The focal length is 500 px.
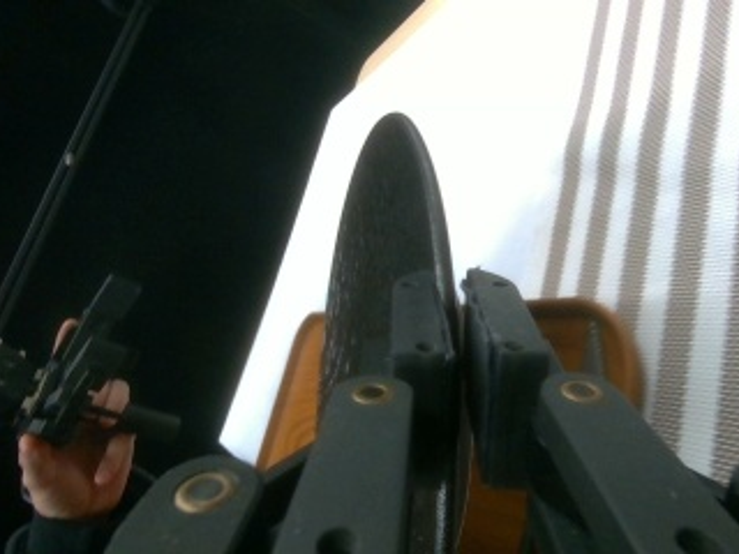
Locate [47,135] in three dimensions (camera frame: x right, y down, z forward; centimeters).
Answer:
(-77.7, -34.4, 126.6)

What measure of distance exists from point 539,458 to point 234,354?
1422 millimetres

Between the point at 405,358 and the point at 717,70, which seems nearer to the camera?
the point at 405,358

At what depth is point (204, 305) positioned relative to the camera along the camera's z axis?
4.554 feet

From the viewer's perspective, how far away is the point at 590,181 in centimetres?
24.0

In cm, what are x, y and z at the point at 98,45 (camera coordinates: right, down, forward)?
(-67.7, -58.2, 130.2)

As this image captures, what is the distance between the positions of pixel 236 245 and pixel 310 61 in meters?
0.573

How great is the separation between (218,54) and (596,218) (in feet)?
4.542

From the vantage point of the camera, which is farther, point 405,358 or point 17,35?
point 17,35

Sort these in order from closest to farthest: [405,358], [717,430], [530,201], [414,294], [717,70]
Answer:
[405,358] < [414,294] < [717,430] < [717,70] < [530,201]

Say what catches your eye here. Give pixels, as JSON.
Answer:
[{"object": "plate", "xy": [384, 231]}]

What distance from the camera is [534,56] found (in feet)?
1.073

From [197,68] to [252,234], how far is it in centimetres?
46.1

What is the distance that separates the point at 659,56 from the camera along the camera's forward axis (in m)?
0.228

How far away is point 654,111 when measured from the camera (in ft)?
0.719

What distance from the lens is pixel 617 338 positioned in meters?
0.185

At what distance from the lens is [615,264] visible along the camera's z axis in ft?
0.689

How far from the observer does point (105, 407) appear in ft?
1.325
